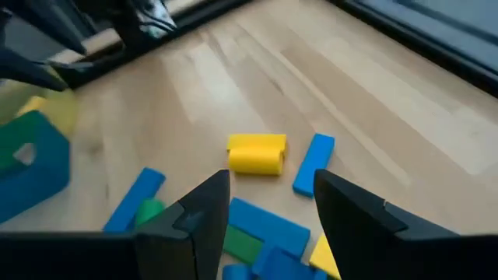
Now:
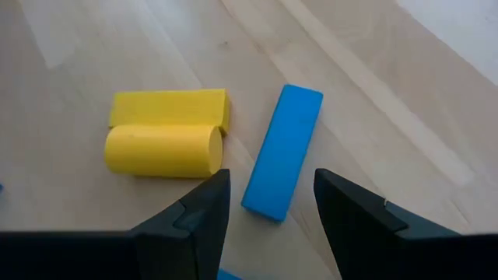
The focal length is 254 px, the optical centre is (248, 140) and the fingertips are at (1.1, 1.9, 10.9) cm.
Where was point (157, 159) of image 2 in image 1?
[253, 163]
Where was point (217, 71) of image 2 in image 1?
[280, 126]
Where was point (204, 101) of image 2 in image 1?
[275, 139]
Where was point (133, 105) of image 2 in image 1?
[239, 140]
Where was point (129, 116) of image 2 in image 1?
[237, 144]
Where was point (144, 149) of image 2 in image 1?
[247, 158]
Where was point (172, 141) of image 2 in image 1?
[260, 156]
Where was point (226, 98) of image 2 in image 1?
[286, 139]
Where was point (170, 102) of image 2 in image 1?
[258, 139]
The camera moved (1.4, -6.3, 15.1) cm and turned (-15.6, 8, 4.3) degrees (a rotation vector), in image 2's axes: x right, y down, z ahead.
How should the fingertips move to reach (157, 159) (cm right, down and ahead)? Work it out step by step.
Same point in image 1: (253, 163)
Lens distortion: small
Without the rotation = (253, 163) rotated by (15.6, -8, -4.3) degrees = (216, 94)
Parallax in y = 94 − 159 = -65 px
Pixels from centre = 94 − 140 = -46 px
Depth = (focal length × move down − pixels from centre × move ahead) / parallax = (254 × (-6.3) − (-46) × 15.1) / (-65) = (-1600.2 − (-694.6)) / (-65) = -905.6 / (-65) = 13.9 cm
Right of the camera = (x − centre x) × depth / focal length = (157 − 248) × 13.9 / 254 = -5.0 cm
Down from the camera = (y − centre y) × depth / focal length = (159 − 140) × 13.9 / 254 = 1.0 cm
Offset = (right, down, depth) − fingertips = (-5.0, 1.0, 13.9) − (1.1, 1.9, 10.9) = (-6.1, -0.9, 3.0) cm
Between the fingers? no
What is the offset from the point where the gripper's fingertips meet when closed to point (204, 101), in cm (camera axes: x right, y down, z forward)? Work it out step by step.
Same point in image 1: (275, 139)
Lens distortion: small
Without the rotation = (275, 139) rotated by (15.6, -8, -4.3) degrees = (237, 67)
Parallax in y = 67 − 101 = -34 px
Pixels from centre = 67 − 140 = -73 px
Depth = (focal length × move down − pixels from centre × move ahead) / parallax = (254 × (-6.3) − (-73) × 15.1) / (-34) = (-1600.2 − (-1102.3)) / (-34) = -497.9 / (-34) = 14.6 cm
Right of the camera = (x − centre x) × depth / focal length = (204 − 248) × 14.6 / 254 = -2.5 cm
Down from the camera = (y − centre y) × depth / focal length = (101 − 140) × 14.6 / 254 = -2.2 cm
Offset = (right, down, depth) − fingertips = (-2.5, -2.2, 14.6) − (1.1, 1.9, 10.9) = (-3.6, -4.1, 3.7) cm
Between the fingers? no
